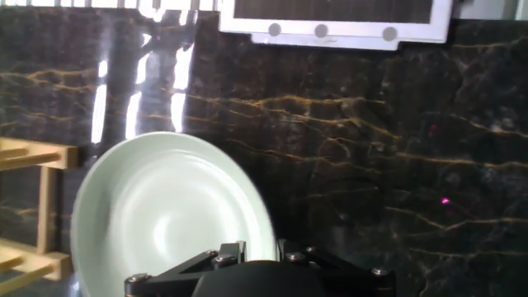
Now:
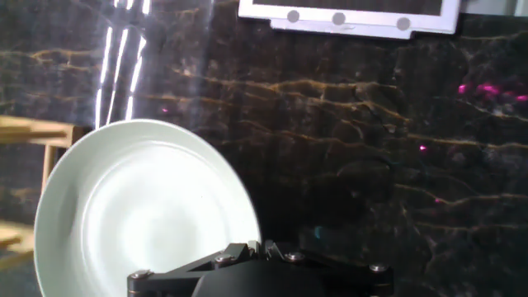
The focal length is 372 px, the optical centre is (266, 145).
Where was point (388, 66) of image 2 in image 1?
[375, 80]
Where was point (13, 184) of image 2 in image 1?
[16, 205]
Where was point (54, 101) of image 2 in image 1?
[49, 122]
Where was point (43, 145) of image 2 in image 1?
[40, 167]
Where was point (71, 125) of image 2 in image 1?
[65, 147]
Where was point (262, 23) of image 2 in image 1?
[244, 38]
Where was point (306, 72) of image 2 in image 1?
[290, 87]
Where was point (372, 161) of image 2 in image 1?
[360, 181]
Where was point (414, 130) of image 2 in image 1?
[404, 149]
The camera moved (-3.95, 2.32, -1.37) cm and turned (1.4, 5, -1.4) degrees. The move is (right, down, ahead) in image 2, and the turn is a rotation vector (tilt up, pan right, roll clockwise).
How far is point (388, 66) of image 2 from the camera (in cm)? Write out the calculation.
Same point in image 1: (375, 80)
Lens distortion: small
With the camera's turn undone = (375, 80) rotated by (-1.4, -5, 1.4) degrees = (342, 93)
Disparity in x = 342 - 388 = -46 px
Pixels from centre = 342 - 266 = 76 px
Depth = (focal length × move right - pixels from centre × move ahead) / disparity = (372 × (-3.95) - 76 × (-1.37)) / (-46) = (-1469.4 - (-104.12)) / (-46) = -1365.28 / (-46) = 29.7 cm
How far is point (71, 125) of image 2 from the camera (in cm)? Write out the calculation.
Same point in image 1: (65, 147)
Lens distortion: small
With the camera's turn undone = (65, 147) rotated by (-1.4, -5, 1.4) degrees = (21, 151)
Disparity in x = 21 - 71 = -50 px
Pixels from centre = 21 - 266 = -245 px
Depth = (focal length × move right - pixels from centre × move ahead) / disparity = (372 × (-3.95) - (-245) × (-1.37)) / (-50) = (-1469.4 - 335.65) / (-50) = -1805.05 / (-50) = 36.1 cm
